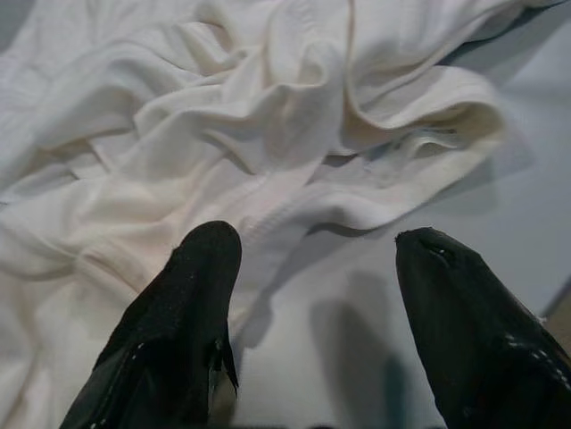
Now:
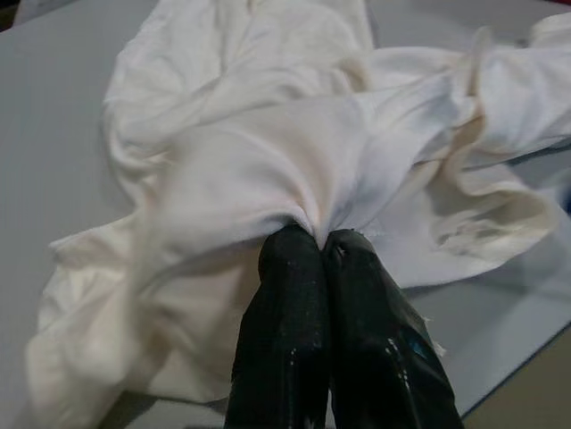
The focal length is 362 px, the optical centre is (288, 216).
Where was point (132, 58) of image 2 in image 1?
[0, 76]
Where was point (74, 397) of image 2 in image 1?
out of view
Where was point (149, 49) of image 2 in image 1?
[19, 60]
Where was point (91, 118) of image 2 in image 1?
out of view
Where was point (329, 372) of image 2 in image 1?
on the gripper
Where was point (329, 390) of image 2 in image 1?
on the gripper
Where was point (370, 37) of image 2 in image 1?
out of view
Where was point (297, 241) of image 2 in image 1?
on the gripper
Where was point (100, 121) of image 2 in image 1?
out of view
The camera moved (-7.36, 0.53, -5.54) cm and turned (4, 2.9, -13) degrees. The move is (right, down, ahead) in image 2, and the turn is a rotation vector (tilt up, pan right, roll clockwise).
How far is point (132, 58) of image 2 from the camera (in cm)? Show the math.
In image 1: (0, 76)
Lens distortion: small
Without the rotation = (0, 76) rotated by (-4, -2.9, 13) degrees = (16, 36)
Parallax in x = 16 - 132 = -116 px
Pixels from centre = 16 - 288 = -272 px
Depth = (focal length * move right - pixels from centre * move ahead) / parallax = (362 * (-7.36) - (-272) * (-5.54)) / (-116) = (-2664.32 - 1506.88) / (-116) = -4171.2 / (-116) = 36.0 cm
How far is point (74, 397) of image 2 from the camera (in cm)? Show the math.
In image 1: out of view, so can't triangulate
Estimated depth ≈ 16.0 cm
